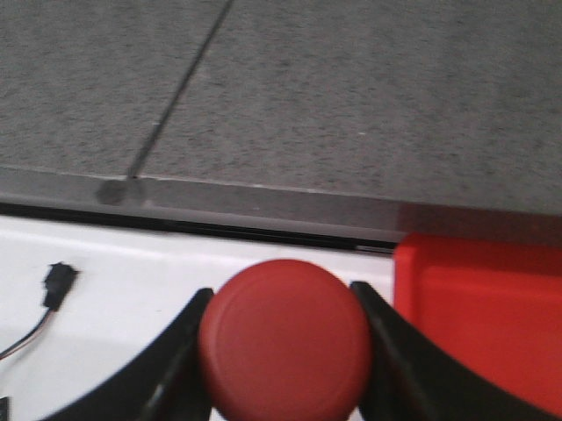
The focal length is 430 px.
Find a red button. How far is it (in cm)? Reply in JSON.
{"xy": [285, 354], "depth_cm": 8.5}
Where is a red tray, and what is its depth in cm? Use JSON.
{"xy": [485, 298], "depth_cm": 33.7}
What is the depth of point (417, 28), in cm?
40.8
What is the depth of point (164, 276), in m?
0.386
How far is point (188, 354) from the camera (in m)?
0.082
